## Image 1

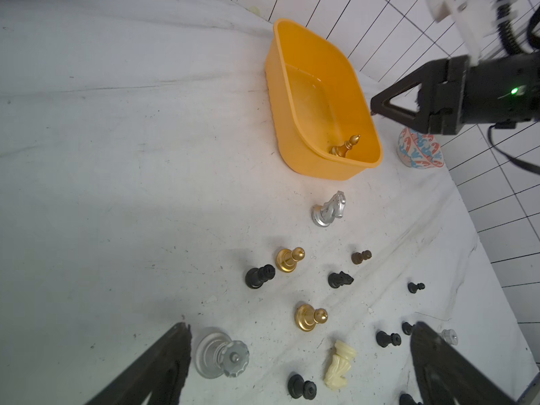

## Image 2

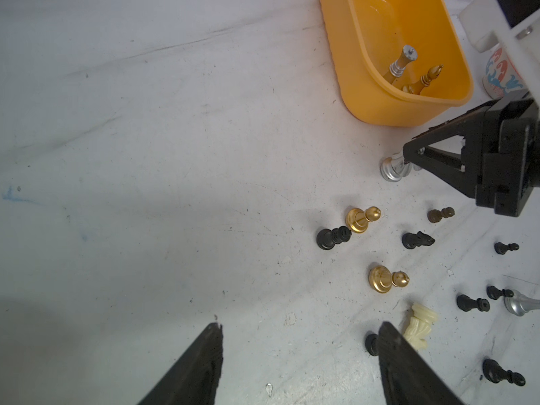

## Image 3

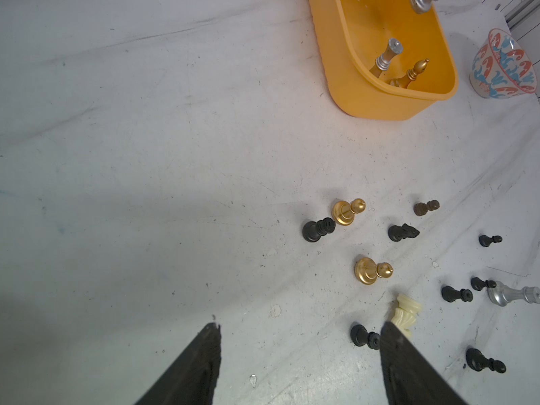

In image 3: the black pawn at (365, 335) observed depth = 19.8 cm
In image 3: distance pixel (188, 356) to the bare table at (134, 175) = 15.9 cm
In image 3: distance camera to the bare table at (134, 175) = 19.7 cm
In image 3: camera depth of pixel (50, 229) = 17.5 cm
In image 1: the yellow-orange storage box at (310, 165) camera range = 29.5 cm
